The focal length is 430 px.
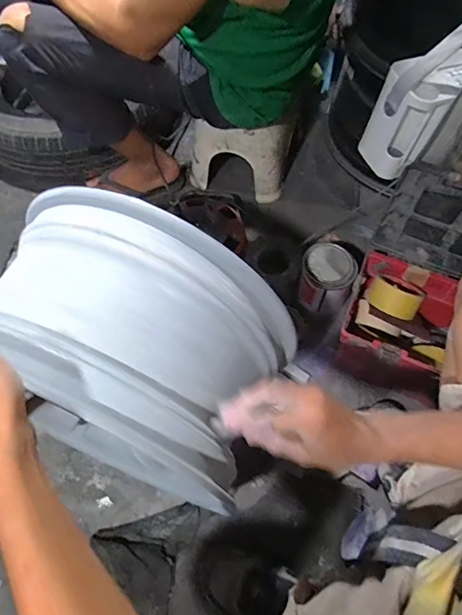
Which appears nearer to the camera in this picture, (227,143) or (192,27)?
(192,27)

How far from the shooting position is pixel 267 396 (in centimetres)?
44.2

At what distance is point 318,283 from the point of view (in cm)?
80.8

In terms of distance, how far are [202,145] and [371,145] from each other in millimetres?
403

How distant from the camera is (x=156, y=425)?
433mm

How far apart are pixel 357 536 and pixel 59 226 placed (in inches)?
26.29

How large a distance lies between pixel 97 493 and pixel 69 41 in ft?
2.495

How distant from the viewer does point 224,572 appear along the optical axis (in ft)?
2.180

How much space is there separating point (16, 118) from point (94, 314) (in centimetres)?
76.5

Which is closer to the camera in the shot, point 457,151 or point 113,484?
point 457,151

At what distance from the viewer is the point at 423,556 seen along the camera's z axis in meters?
0.427

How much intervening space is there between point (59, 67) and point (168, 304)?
515 mm

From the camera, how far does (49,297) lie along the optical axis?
46.8 cm

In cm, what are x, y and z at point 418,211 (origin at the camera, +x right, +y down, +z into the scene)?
(31.4, -16.3, 72.1)

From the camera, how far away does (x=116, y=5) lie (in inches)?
24.49

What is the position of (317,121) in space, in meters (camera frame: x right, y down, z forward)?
(0.224, -0.480, 1.092)

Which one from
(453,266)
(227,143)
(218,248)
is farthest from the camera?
(227,143)

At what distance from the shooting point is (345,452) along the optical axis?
442mm

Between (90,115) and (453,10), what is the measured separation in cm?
65.4

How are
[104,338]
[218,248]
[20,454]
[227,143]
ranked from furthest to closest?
[227,143]
[218,248]
[104,338]
[20,454]

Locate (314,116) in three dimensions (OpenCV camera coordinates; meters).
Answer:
(0.215, -0.491, 1.088)

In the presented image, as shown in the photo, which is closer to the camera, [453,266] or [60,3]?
[60,3]

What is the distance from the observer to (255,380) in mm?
570
